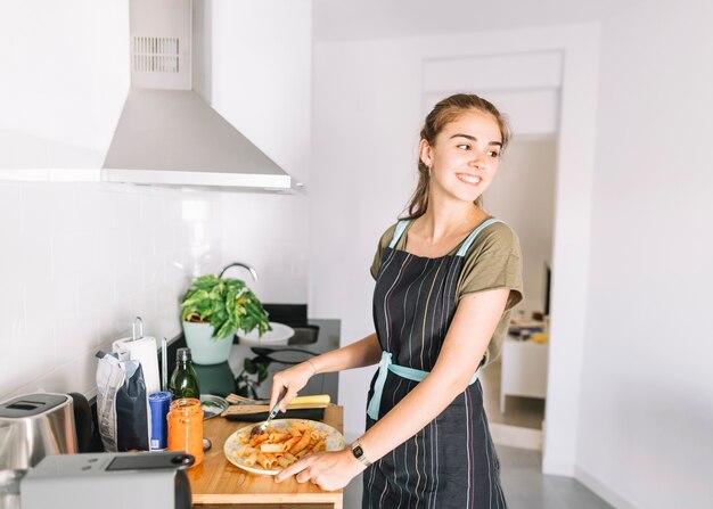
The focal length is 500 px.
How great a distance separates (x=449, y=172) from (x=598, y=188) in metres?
1.88

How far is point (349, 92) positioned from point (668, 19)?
1642 mm

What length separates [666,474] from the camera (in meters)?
2.27

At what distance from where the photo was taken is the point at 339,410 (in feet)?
4.37

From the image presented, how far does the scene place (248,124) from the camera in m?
1.50

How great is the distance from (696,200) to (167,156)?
2111 mm

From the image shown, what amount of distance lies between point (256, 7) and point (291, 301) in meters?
1.66

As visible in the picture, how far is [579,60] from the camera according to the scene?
8.68ft

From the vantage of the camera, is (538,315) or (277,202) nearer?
(277,202)

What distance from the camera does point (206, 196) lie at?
7.80 feet

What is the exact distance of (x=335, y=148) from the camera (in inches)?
121

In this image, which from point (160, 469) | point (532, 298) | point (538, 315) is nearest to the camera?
point (160, 469)

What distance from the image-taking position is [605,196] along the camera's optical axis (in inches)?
103

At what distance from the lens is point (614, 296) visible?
2551 millimetres

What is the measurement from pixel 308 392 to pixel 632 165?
1.94 meters

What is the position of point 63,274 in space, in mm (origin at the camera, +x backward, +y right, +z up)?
(-1229, -722, -50)

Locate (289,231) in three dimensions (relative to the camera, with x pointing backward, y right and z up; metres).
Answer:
(-2.81, -0.38, 0.13)

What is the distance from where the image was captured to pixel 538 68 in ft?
9.04

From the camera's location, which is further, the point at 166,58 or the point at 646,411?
the point at 646,411

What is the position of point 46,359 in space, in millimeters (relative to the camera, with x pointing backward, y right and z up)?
(-1175, -730, -246)

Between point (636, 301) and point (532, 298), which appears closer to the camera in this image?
point (636, 301)

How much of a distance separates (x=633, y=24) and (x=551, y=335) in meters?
1.63

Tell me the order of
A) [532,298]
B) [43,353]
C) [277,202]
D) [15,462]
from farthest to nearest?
1. [532,298]
2. [277,202]
3. [43,353]
4. [15,462]
